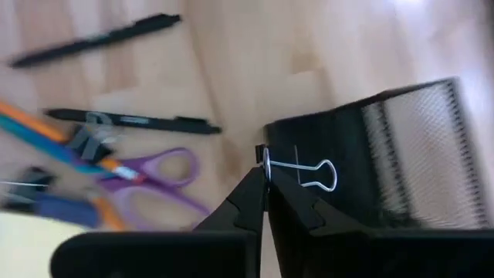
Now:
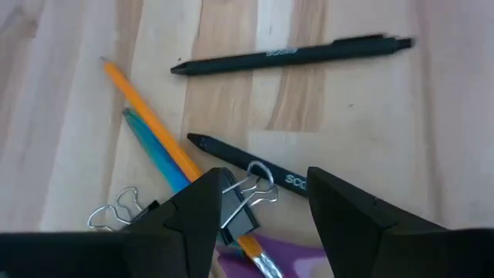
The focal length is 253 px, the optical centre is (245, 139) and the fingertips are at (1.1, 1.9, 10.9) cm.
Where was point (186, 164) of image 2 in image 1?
[53, 134]
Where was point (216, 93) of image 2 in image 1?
[57, 76]
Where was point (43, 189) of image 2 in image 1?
out of view
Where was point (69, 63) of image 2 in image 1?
out of view
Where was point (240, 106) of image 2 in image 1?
[79, 81]
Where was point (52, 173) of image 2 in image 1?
out of view
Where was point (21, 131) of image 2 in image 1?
out of view
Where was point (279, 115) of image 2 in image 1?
[109, 81]
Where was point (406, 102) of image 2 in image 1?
[186, 57]
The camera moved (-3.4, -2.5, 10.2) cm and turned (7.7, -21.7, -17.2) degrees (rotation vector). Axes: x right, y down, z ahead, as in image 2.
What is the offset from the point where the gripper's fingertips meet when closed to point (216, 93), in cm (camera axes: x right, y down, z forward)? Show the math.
Same point in image 1: (57, 76)
Lens distortion: small, but the shift is too small to rely on once the turn is undone
Estimated depth ≈ 16.3 cm
Right of the camera = (x − centre x) × depth / focal length = (216 − 245) × 16.3 / 253 = -1.9 cm
Down from the camera = (y − centre y) × depth / focal length = (93 − 139) × 16.3 / 253 = -3.0 cm
From the fingertips = (right, down, depth) − fingertips = (-1.9, -3.0, 16.3) − (1.1, 1.9, 10.9) = (-3.0, -4.9, 5.4) cm
Between the fingers? no
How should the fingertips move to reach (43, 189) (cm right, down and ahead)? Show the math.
Same point in image 1: out of view, so can't triangulate
Estimated depth ≈ 17.0 cm
Right of the camera ≈ -13.8 cm
Down from the camera ≈ 3.4 cm
From the fingertips = (right, down, depth) − fingertips = (-13.8, 3.4, 17.0) − (1.1, 1.9, 10.9) = (-14.9, 1.5, 6.1) cm
Between the fingers? no
